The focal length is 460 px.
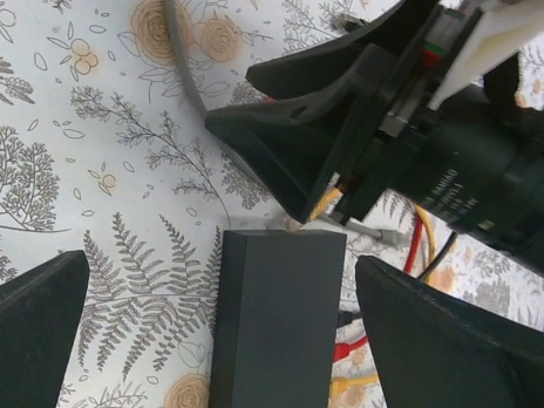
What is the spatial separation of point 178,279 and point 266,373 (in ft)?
0.30

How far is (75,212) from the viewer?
0.24 metres

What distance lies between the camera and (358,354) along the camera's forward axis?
1.399 ft

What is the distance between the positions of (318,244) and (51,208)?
183mm

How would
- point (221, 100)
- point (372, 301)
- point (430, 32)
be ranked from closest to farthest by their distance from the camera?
point (372, 301)
point (430, 32)
point (221, 100)

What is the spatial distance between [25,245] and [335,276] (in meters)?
0.22

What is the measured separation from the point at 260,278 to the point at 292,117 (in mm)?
130

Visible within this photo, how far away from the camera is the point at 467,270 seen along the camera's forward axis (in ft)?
1.81

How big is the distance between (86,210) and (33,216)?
0.091 ft

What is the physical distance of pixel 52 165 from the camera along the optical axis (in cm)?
22.8

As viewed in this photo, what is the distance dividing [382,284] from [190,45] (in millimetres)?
206

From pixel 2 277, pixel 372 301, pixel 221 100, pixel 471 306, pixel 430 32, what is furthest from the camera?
pixel 221 100

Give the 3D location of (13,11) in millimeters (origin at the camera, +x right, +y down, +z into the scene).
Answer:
(-124, -93, 209)

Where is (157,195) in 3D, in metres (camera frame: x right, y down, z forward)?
(-0.069, -0.005, 0.272)

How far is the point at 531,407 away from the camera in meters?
0.07

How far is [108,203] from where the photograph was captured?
251 mm

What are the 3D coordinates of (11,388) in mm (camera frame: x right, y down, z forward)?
(-56, 40, 92)

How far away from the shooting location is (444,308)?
0.10 meters

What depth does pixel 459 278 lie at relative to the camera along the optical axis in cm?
54.0

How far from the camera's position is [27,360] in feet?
0.33

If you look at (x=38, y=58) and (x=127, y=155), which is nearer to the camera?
(x=38, y=58)

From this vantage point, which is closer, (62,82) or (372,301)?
(372,301)

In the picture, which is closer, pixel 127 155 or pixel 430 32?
pixel 430 32
